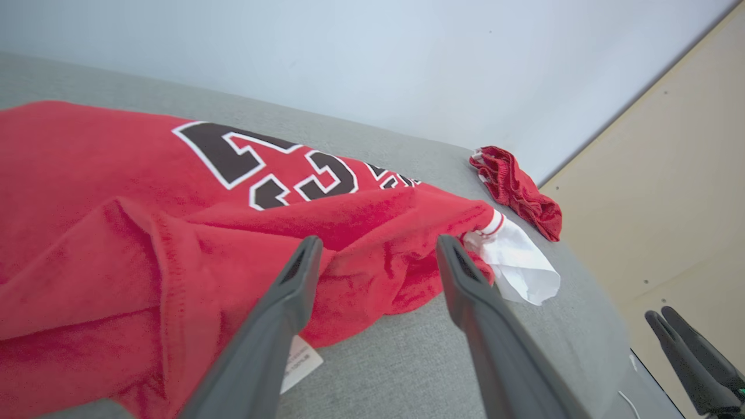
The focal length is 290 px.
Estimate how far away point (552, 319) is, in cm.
33.9
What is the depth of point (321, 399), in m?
0.17
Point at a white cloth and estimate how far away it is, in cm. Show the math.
Position in the image: (528, 280)
Endpoints: (495, 275), (535, 245)
Span in the image = sqrt((535 - 495)^2 + (275 - 245)^2) = 50 px
True span: about 4.9 cm
Depth = focal length * true span / span in the image = 290 * 4.9 / 50 = 28.4 cm
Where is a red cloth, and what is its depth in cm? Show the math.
Position in the image: (510, 185)
Endpoints: (480, 151), (559, 237)
Span in the image = sqrt((559 - 480)^2 + (237 - 151)^2) = 117 px
True span: about 19.7 cm
Depth = focal length * true span / span in the image = 290 * 19.7 / 117 = 48.8 cm
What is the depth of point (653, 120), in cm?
98.4
